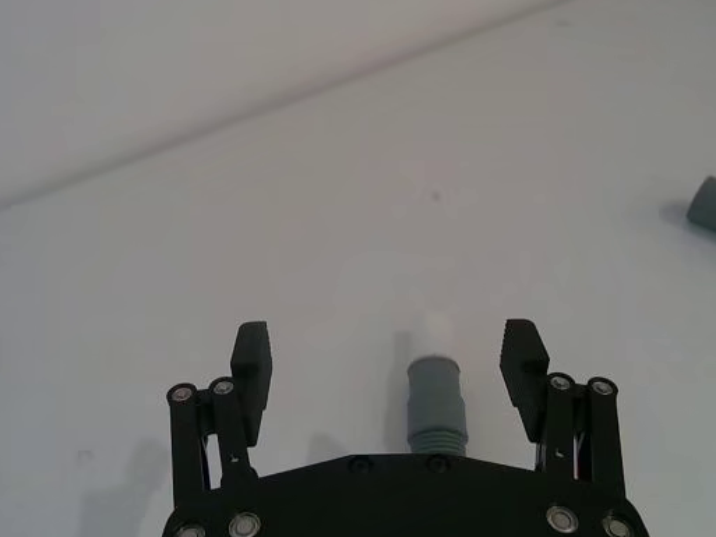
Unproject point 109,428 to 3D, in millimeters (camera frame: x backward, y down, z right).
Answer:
(-275, 81, -125)

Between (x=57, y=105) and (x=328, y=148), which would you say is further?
(x=328, y=148)

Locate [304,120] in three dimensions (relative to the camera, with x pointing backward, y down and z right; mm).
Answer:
(-452, -121, -43)

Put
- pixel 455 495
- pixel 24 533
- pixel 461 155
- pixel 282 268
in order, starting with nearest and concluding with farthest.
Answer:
pixel 455 495, pixel 24 533, pixel 282 268, pixel 461 155

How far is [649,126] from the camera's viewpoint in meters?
0.454

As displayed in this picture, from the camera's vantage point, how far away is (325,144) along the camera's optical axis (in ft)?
1.421

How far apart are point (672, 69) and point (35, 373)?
23.08 inches

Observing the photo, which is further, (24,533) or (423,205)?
(423,205)

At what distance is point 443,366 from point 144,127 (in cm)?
27.4

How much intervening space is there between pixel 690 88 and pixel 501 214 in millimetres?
272

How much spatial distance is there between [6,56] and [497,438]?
0.341 metres

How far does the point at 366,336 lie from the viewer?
310mm

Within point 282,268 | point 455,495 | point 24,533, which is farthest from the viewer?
point 282,268

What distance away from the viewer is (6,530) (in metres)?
0.243

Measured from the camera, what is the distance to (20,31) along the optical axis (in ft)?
1.017

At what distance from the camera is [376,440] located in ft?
0.880

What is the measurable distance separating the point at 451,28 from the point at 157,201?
0.313 metres

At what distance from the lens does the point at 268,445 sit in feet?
0.878

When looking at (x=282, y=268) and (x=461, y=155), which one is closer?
(x=282, y=268)

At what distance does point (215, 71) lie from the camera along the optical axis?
396mm

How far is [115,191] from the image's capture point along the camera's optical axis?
15.68 inches

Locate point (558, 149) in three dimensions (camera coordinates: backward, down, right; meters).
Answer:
(-0.430, -0.093, 0.158)

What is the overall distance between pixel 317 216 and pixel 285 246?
3.4 cm
